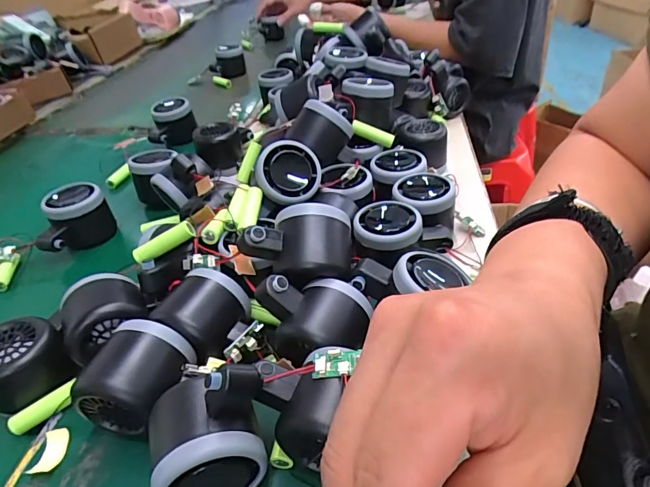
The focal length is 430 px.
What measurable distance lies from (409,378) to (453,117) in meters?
0.60

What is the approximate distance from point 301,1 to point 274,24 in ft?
0.36

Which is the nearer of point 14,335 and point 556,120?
point 14,335

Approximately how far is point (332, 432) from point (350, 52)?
1.834ft

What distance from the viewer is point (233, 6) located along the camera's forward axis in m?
1.66

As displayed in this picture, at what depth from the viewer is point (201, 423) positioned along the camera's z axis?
231 mm

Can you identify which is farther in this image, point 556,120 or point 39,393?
point 556,120

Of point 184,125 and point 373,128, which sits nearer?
point 373,128

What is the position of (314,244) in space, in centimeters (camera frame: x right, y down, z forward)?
(-0.6, 0.1, 30.3)

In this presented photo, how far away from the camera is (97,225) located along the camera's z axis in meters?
0.50

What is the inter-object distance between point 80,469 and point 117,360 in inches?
2.99

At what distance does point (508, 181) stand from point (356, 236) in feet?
2.97

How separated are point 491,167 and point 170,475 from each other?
1.06 meters

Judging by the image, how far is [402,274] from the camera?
0.949 ft

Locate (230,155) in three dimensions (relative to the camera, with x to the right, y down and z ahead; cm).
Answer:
(-12.0, -11.3, 56.7)

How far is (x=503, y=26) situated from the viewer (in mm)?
781

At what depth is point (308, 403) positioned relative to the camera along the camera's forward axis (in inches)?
9.20

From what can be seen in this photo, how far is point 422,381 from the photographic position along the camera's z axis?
9.8cm

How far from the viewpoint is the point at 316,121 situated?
43.1 cm

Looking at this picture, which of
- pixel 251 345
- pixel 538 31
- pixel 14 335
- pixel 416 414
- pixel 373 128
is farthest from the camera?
pixel 538 31

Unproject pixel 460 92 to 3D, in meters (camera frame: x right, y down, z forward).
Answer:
(0.202, -0.225, 0.629)

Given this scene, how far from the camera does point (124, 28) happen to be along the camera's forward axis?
44.97 inches

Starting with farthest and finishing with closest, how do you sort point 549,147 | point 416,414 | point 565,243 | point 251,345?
point 549,147, point 251,345, point 565,243, point 416,414
